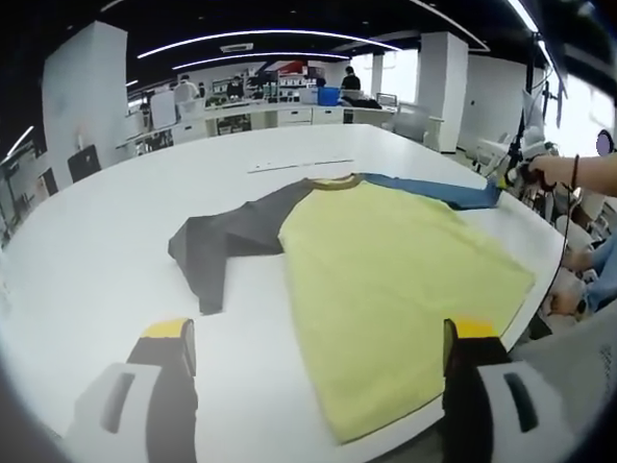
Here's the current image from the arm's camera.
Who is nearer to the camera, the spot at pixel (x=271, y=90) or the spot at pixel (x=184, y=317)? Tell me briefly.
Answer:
Pretty sure it's the spot at pixel (x=184, y=317).
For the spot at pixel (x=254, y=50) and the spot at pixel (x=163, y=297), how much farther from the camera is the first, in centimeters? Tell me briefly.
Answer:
412.9 centimetres behind.
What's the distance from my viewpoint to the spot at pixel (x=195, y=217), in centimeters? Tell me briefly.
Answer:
Somewhere near 29.4 centimetres.
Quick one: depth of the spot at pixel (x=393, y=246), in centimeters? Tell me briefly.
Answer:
It's about 29.0 centimetres away.
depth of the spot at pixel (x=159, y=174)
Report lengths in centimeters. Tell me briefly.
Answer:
That's 57.8 centimetres.
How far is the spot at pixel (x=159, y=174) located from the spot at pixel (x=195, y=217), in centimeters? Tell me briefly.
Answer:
I'd say 45.4 centimetres.
